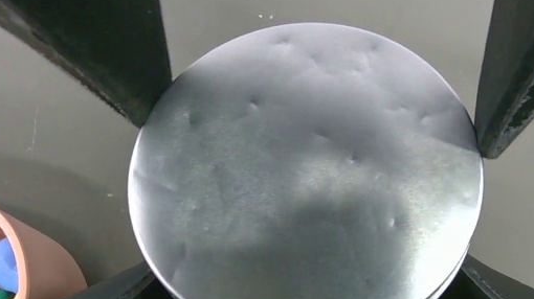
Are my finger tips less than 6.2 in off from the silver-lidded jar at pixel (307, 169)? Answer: yes
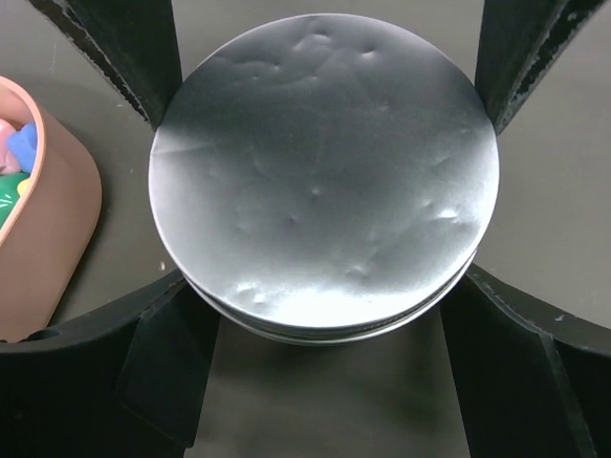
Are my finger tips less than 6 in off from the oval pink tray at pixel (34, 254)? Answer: yes
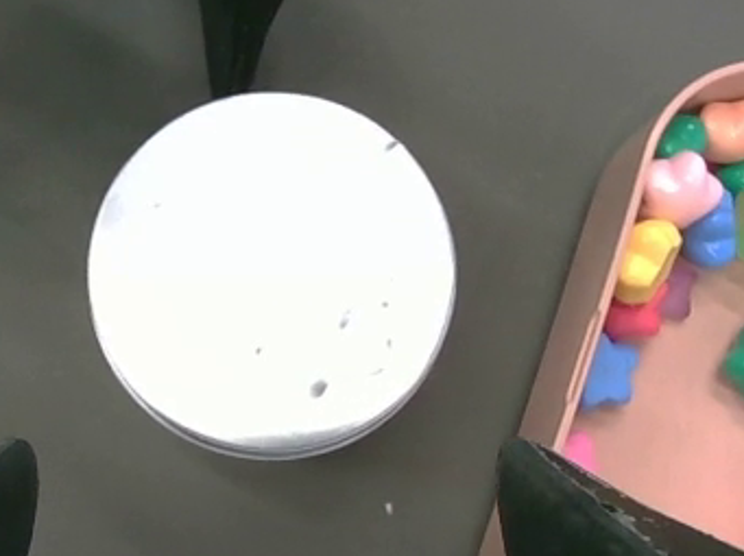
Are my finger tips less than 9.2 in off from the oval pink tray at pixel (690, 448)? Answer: yes
